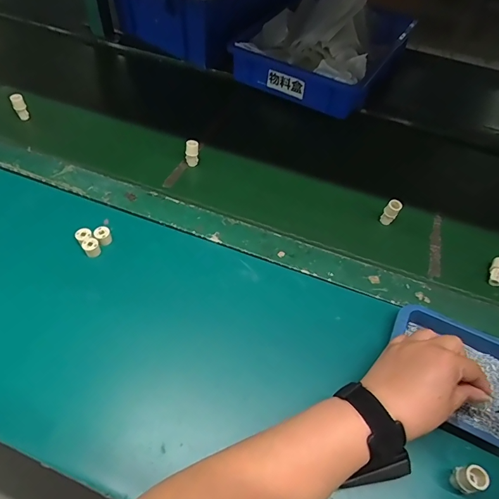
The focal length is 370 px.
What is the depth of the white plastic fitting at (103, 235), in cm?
51.0
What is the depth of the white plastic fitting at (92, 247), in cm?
50.1
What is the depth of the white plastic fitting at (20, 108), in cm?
65.8
